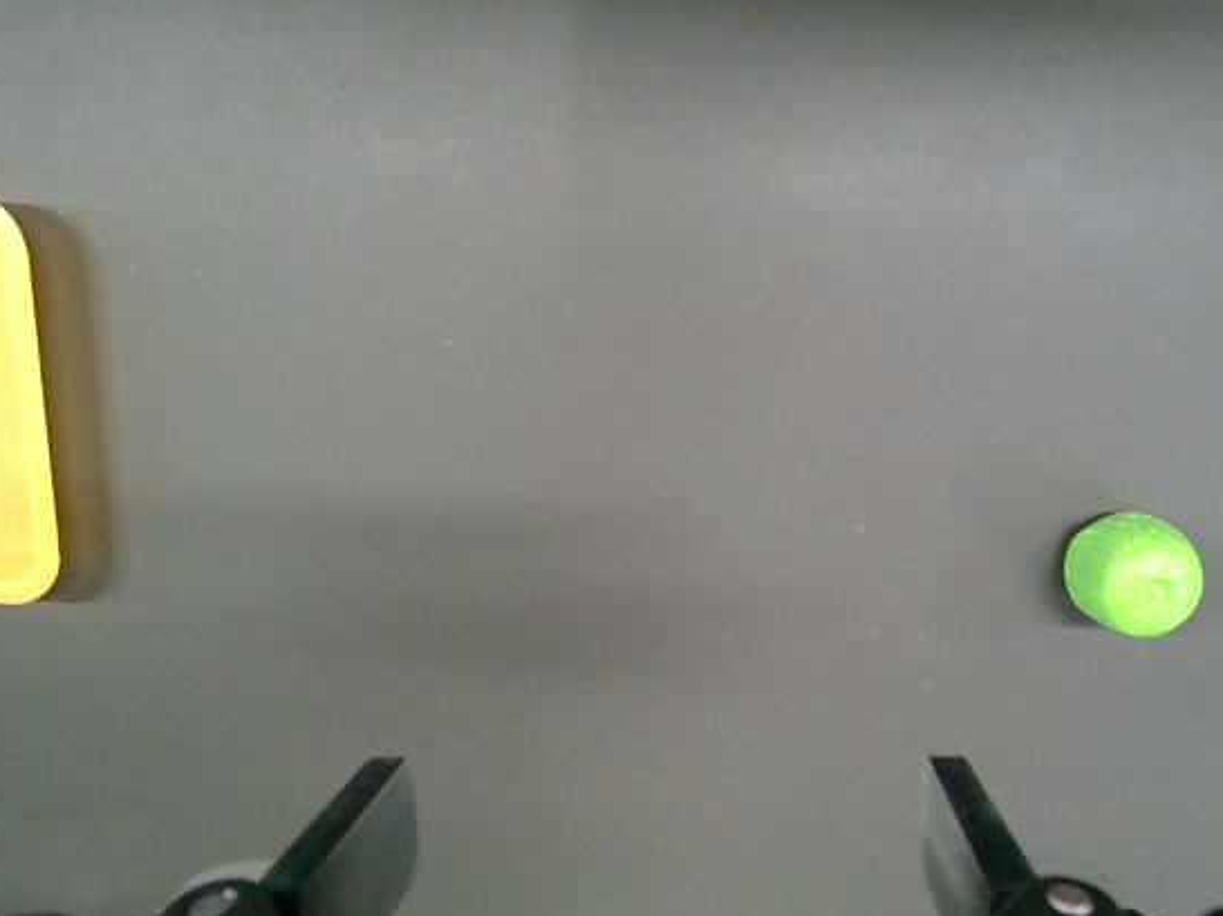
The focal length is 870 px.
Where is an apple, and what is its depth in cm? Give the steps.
Position in the image: (1134, 574)
Endpoints: (1133, 511), (1133, 637)
Apparent span = 637 − 511 = 126 px
True span ≈ 7.8 cm
Distance from the camera = focal length × true span ÷ apparent span = 870 × 7.8 ÷ 126 = 53.9 cm
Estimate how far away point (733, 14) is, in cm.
50.9
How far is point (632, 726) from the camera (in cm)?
61.1
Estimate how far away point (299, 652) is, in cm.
60.6
